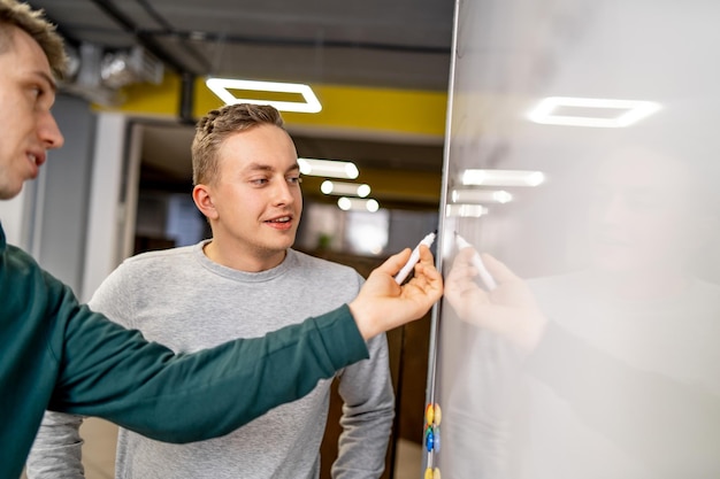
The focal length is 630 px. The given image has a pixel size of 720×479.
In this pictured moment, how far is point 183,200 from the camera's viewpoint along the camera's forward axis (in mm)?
14102

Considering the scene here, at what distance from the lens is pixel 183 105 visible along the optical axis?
18.8 ft

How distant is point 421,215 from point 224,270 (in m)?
11.9

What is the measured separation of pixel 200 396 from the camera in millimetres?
794

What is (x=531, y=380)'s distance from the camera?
45 cm

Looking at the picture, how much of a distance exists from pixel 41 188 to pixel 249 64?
215cm

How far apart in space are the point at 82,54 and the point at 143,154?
149 inches

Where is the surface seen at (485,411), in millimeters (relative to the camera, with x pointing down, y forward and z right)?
(170, 617, 124)

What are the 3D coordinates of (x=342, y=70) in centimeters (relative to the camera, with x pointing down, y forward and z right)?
(-149, 553, -16)

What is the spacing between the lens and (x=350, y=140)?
25.9 ft

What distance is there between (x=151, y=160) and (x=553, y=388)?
372 inches

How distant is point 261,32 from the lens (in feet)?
15.5

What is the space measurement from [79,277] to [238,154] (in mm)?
4996

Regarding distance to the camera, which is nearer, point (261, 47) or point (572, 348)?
point (572, 348)

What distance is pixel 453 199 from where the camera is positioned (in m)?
1.04

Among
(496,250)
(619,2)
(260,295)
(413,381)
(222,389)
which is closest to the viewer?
(619,2)

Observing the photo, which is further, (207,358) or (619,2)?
(207,358)

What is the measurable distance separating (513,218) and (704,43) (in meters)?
0.27

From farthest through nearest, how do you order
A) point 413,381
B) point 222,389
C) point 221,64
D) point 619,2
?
point 221,64 > point 413,381 > point 222,389 > point 619,2

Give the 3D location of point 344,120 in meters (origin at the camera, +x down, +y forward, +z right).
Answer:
(-1.10, 5.78, -0.14)

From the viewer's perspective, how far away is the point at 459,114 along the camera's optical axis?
107 centimetres

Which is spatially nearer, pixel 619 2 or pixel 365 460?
pixel 619 2

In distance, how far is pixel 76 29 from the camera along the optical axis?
4.88m
